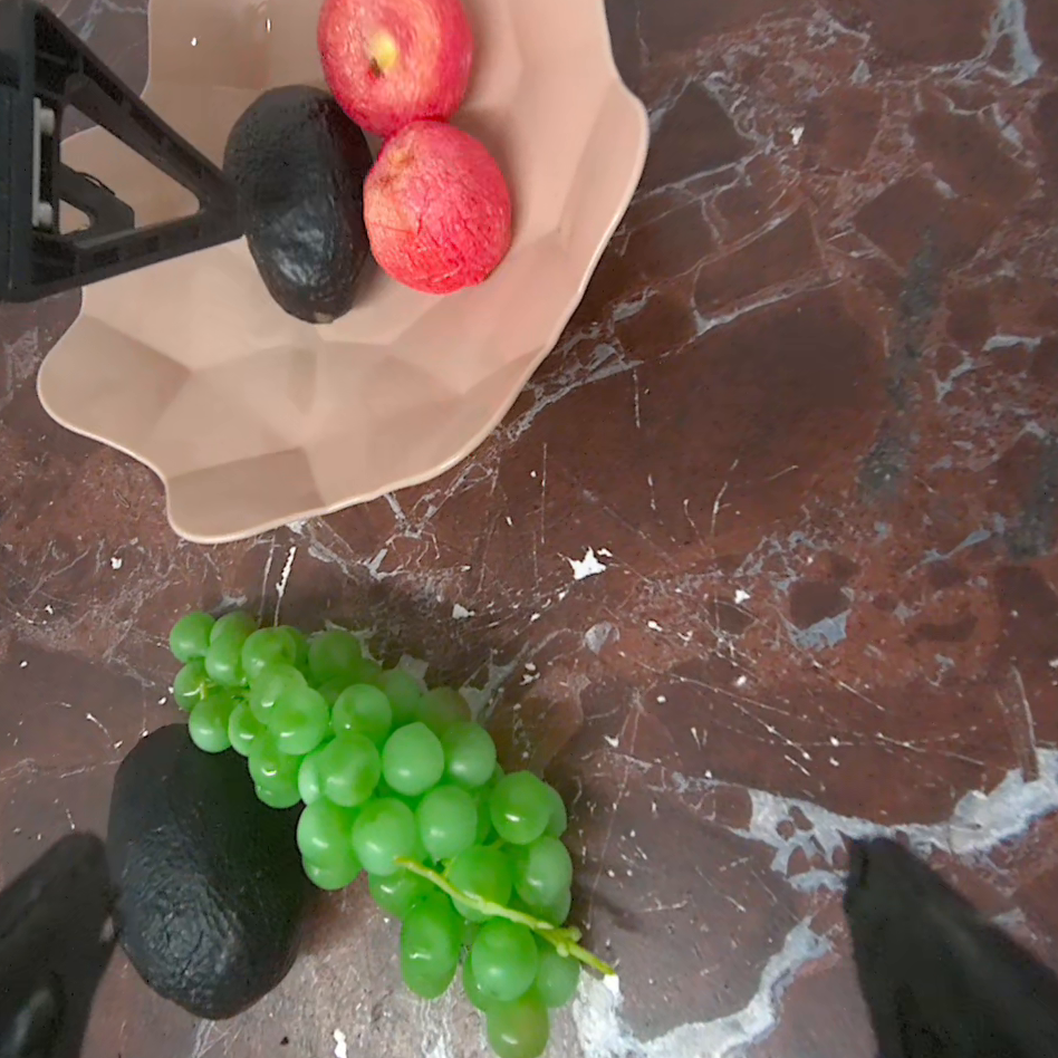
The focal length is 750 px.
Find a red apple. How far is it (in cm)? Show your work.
Pixel: (394, 31)
Edges: (321, 64), (468, 21)
Apparent size = √((468 - 321)² + (64 - 21)²) = 153 px
Real size ≈ 5.7 cm
Depth = focal length × real size / apparent size = 750 × 5.7 / 153 = 27.9 cm
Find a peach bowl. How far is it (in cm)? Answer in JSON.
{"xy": [282, 417], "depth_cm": 30.5}
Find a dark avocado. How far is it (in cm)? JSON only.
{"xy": [297, 147], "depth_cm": 29.0}
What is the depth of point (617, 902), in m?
0.24
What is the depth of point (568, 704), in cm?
25.9
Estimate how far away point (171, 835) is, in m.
0.24
